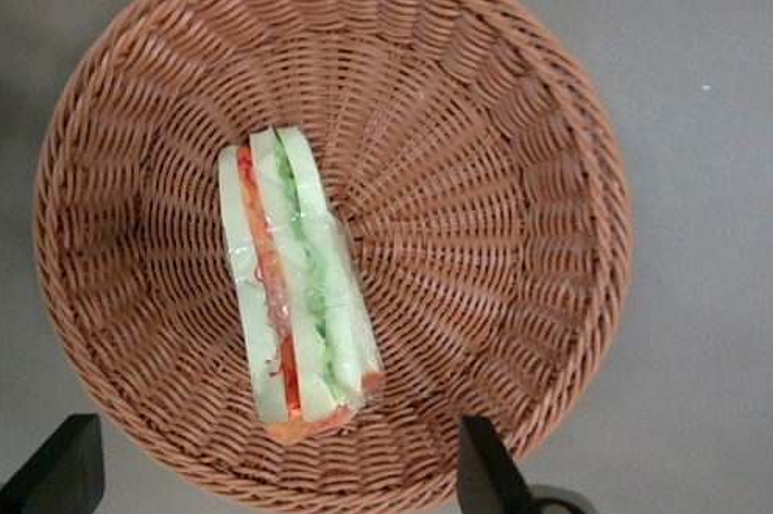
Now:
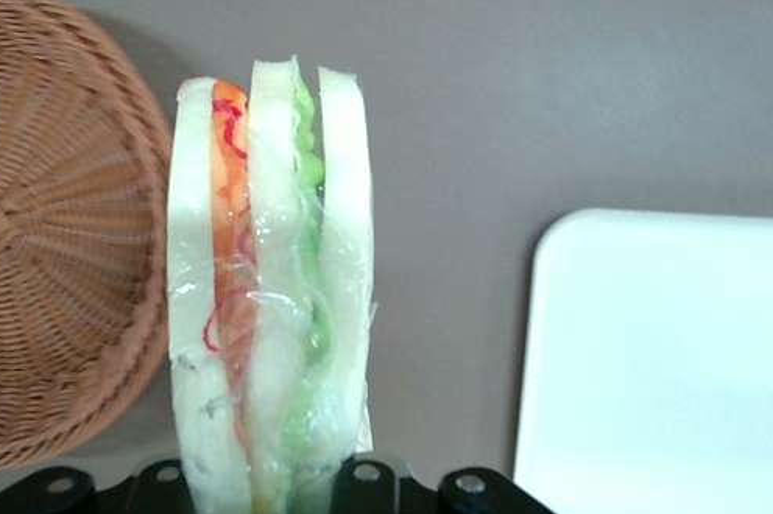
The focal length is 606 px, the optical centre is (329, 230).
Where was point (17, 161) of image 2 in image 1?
[389, 185]
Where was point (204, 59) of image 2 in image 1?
[634, 146]
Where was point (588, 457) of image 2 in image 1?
out of view
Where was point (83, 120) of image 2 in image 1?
[485, 170]
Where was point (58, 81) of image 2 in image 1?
[472, 115]
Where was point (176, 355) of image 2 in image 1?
moved
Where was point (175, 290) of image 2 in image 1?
moved
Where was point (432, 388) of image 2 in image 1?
out of view
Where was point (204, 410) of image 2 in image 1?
moved
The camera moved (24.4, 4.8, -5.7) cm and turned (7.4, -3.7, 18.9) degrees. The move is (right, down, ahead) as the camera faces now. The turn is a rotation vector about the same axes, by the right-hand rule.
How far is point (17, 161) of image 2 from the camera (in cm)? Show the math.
Same point in image 1: (389, 185)
Lens distortion: small
With the camera's turn undone = (389, 185) rotated by (-7.4, 3.7, -18.9) degrees = (423, 238)
Disparity in x = 423 - 17 = 406 px
Pixels from centre = 423 - 329 = 94 px
Depth = (focal length · move right - pixels from centre · move ahead) / disparity = (606 · 24.4 - 94 · (-5.7)) / 406 = (14786.4 - (-535.8)) / 406 = 15322.2 / 406 = 37.7 cm
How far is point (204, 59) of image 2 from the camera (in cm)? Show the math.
Same point in image 1: (634, 146)
Lens distortion: small
With the camera's turn undone = (634, 146) rotated by (-7.4, 3.7, -18.9) degrees = (645, 120)
Disparity in x = 645 - 204 = 441 px
Pixels from centre = 645 - 329 = 316 px
Depth = (focal length · move right - pixels from centre · move ahead) / disparity = (606 · 24.4 - 316 · (-5.7)) / 441 = (14786.4 - (-1801.2)) / 441 = 16587.6 / 441 = 37.6 cm
